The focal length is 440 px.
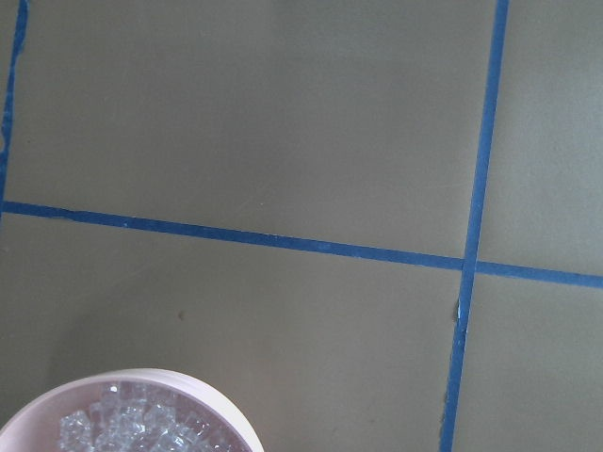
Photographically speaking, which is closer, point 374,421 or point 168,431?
point 168,431

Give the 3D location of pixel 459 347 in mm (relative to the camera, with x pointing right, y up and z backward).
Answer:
(130, -102, -362)

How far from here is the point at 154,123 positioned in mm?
369

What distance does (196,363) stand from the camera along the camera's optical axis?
0.368 metres

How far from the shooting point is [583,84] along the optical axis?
361mm

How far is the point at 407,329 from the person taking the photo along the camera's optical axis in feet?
1.193

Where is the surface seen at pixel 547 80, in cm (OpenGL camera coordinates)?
(20.4, 12.0, -36.2)

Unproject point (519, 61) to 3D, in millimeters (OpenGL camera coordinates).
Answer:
(181, 136, -362)

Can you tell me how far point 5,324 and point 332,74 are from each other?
351 millimetres

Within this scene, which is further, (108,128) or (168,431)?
(108,128)

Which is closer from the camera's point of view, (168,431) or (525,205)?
(168,431)

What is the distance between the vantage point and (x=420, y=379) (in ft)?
1.192

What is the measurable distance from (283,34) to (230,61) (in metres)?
0.050

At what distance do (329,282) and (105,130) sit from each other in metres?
0.230

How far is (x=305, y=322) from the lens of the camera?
366 mm

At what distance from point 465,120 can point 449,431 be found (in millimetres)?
260

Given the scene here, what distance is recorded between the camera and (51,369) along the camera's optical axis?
371 mm

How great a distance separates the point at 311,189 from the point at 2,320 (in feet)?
0.944

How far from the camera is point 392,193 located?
364 mm

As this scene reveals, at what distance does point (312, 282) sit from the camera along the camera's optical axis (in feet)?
1.201

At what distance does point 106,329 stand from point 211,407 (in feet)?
0.486
